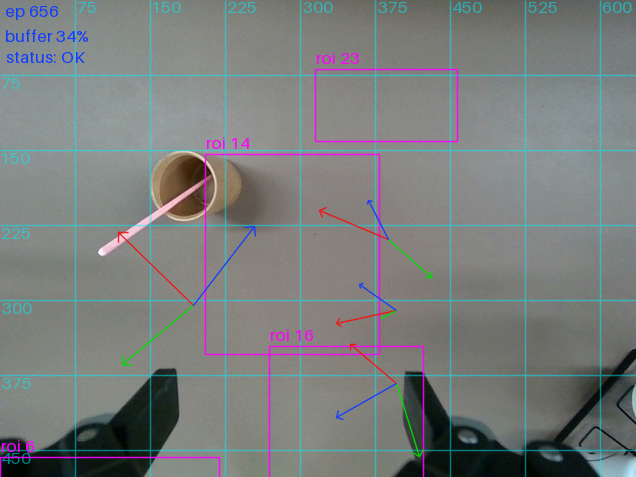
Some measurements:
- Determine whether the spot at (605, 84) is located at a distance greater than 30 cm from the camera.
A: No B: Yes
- B
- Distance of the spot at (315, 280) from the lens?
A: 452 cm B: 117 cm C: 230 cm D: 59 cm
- D
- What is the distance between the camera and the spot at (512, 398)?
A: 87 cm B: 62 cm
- B
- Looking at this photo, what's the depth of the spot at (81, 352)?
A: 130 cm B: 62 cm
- B
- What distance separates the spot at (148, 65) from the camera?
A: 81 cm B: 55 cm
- B
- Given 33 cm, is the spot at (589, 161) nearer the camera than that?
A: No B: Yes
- A
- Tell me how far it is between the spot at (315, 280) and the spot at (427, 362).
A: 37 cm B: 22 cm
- B
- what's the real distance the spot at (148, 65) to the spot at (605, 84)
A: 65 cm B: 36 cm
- A
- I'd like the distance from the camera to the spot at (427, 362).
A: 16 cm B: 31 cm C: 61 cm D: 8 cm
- C
